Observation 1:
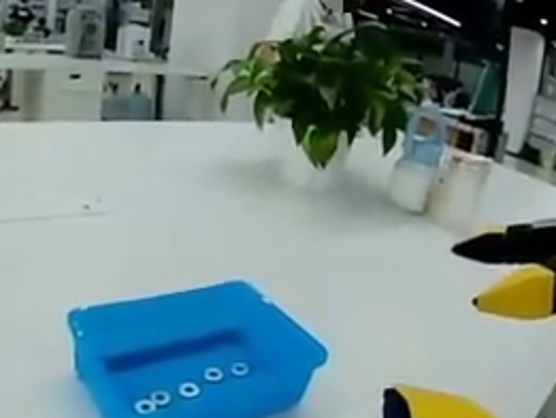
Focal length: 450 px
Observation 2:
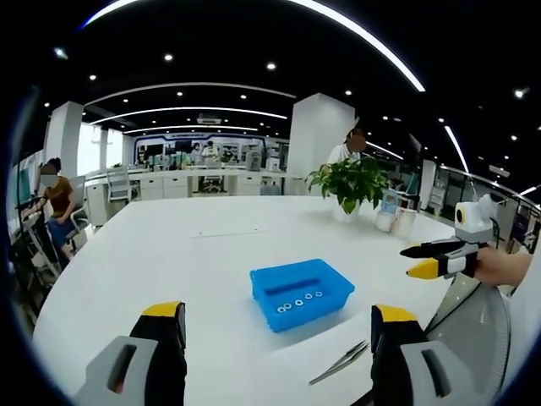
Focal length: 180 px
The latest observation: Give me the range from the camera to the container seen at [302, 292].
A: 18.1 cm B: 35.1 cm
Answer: B
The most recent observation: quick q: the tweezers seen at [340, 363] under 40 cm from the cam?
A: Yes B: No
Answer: A
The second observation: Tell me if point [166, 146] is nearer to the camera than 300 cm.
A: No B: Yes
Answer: A
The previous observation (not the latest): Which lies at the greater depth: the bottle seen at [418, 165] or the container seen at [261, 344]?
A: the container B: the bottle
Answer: B
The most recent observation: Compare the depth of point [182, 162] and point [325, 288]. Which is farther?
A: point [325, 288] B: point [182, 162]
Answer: B
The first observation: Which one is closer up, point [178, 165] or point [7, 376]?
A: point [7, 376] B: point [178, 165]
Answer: A
